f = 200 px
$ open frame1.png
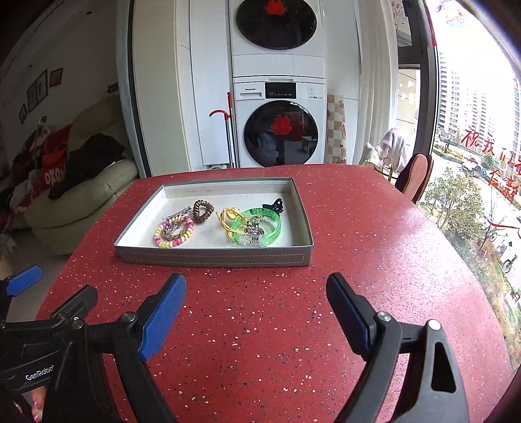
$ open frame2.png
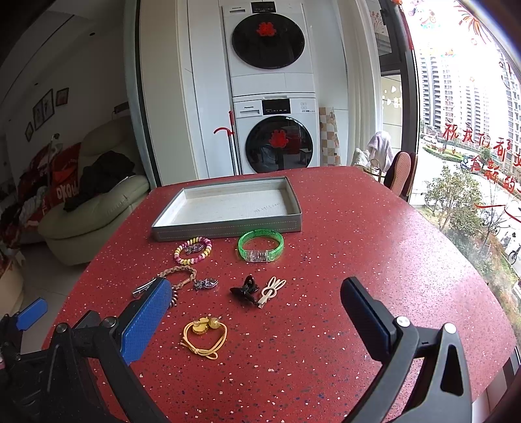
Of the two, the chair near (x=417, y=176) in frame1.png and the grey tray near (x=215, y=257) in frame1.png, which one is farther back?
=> chair
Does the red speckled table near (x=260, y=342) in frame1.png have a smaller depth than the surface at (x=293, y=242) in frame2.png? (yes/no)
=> Yes
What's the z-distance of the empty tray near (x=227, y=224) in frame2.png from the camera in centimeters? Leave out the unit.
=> 35
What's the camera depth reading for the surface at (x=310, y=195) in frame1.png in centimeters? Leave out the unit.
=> 41
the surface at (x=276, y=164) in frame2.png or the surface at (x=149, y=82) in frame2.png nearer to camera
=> surface at (x=149, y=82) in frame2.png
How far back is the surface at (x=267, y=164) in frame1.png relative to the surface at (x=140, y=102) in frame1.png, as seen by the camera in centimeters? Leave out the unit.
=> 53
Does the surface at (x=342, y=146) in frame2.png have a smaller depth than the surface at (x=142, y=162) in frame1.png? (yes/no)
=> No
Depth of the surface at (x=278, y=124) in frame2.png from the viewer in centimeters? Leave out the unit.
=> 128
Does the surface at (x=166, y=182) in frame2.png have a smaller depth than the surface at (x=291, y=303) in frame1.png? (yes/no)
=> No
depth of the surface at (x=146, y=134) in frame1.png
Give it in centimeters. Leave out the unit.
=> 93
